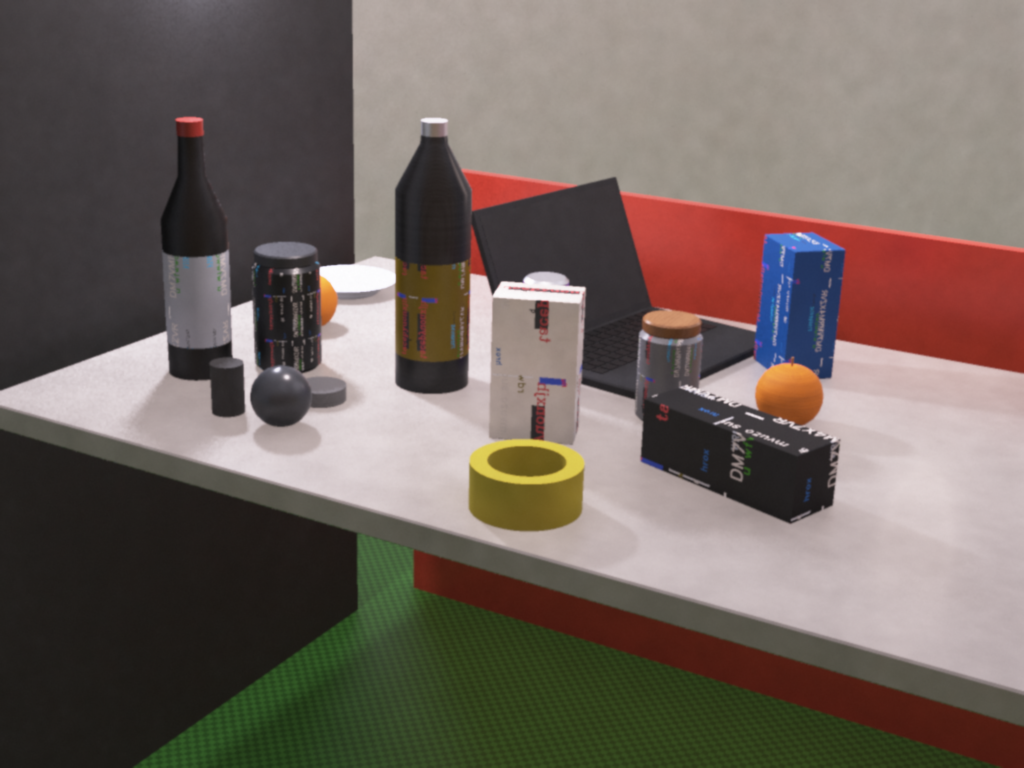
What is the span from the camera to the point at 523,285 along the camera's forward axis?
152.8cm

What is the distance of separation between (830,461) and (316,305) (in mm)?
655

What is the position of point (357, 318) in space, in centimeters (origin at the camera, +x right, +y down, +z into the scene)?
(-21.0, -8.9, 193.5)

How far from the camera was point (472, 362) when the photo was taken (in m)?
1.775

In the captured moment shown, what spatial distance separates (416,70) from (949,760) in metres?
2.631

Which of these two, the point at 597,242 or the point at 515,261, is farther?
the point at 597,242

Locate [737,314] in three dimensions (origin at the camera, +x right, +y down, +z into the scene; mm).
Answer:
(334, -103, 2111)

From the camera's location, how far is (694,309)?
214.4 cm

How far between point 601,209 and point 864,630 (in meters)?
0.903

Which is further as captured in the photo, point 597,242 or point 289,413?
point 597,242

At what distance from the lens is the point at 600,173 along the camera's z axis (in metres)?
4.355

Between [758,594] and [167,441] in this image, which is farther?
[167,441]

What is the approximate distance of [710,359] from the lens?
5.822 ft

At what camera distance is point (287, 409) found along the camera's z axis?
1518 millimetres

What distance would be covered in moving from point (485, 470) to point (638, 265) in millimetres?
721

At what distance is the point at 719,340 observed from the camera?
6.066 feet

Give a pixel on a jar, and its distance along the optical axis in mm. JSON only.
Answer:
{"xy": [287, 306], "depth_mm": 1677}

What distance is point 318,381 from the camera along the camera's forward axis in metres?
1.641
